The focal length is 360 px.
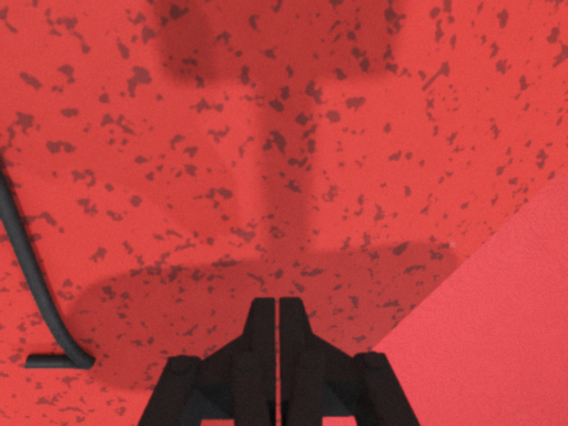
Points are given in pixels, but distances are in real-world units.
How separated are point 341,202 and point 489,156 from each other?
5.2 centimetres

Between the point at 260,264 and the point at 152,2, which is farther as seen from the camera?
the point at 260,264

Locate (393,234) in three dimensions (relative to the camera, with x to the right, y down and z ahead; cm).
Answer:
(3.8, 0.8, 12.7)

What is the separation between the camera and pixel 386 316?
146 mm

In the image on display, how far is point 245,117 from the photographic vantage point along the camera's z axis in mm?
97

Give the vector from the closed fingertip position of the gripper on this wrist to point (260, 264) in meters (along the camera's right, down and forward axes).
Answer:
(-0.006, -0.014, 0.012)

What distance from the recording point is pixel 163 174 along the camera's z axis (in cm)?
9.9

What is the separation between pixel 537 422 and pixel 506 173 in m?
2.747

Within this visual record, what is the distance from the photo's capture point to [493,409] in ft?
6.383

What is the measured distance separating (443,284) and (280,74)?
4.797ft

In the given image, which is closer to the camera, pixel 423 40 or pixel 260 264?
pixel 423 40

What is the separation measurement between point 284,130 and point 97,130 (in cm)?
4.8

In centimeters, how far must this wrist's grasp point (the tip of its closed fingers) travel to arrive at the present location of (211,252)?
2.9

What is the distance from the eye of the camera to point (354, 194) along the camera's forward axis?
0.115m

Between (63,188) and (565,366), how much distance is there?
248.2 centimetres

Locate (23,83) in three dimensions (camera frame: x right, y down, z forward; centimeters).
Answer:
(-5.9, -2.9, 8.2)

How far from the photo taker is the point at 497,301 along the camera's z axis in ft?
4.942

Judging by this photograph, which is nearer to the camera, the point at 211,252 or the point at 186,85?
the point at 186,85

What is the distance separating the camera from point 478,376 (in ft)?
5.759

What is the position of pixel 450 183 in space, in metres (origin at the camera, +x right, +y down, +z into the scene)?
(0.056, -0.010, 0.121)

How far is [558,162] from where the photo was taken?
12.7 cm

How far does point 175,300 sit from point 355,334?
73mm

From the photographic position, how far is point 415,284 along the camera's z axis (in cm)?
14.1

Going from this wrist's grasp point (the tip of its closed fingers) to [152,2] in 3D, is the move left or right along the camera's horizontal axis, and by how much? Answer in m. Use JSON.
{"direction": "left", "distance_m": 0.027}
